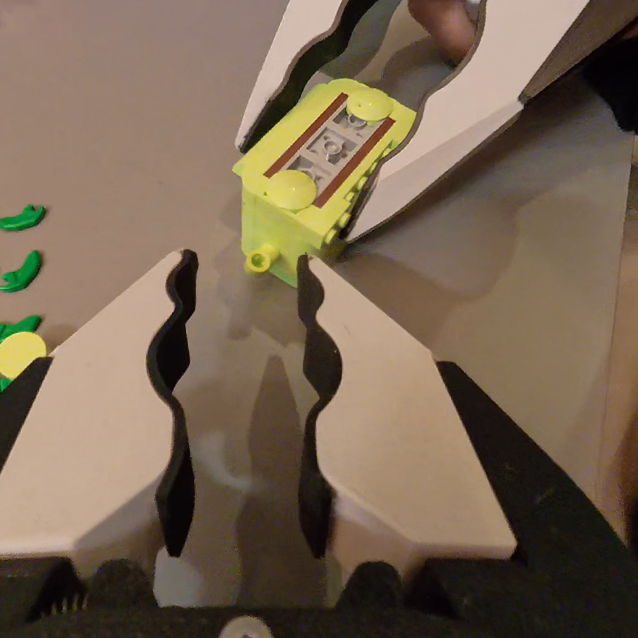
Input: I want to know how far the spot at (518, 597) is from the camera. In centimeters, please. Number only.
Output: 6.3
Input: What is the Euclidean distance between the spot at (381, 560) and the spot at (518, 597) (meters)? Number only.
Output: 0.017
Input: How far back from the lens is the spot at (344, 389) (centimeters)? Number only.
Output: 9.0
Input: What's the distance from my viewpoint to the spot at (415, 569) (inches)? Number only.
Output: 2.6
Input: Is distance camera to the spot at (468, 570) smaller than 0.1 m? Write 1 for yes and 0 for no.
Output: 1
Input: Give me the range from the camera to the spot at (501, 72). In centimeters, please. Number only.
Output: 15.2
